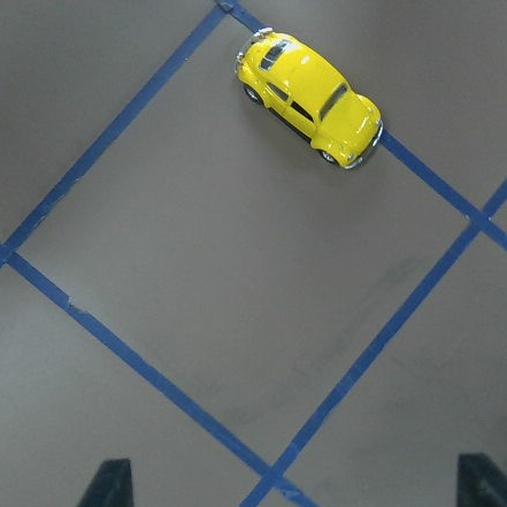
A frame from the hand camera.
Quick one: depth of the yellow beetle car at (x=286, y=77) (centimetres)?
approximately 35.0 centimetres
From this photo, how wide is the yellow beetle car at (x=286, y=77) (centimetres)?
approximately 4.6 centimetres
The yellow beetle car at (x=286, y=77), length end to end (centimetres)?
approximately 11.7 centimetres
